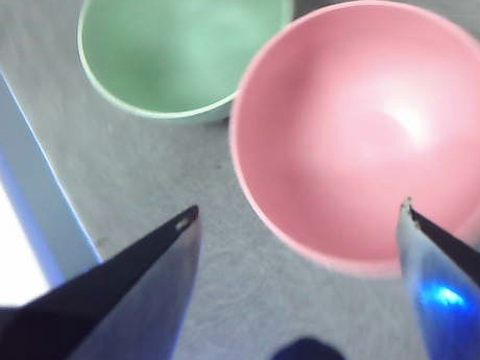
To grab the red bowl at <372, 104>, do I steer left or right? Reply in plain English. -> Should be right.
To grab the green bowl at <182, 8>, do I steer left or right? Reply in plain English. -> Should be left.
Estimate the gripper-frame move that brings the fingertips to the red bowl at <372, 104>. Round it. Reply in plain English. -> Go 5cm right, 3cm down and 20cm forward.
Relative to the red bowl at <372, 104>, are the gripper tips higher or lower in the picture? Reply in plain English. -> In the picture, the gripper tips appear lower than the red bowl at <372, 104>.
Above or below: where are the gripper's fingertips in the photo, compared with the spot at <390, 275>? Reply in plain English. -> The gripper's fingertips appear above the spot at <390, 275> in the photo.
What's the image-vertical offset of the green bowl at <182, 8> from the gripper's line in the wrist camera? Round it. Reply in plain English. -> It's 2cm up.
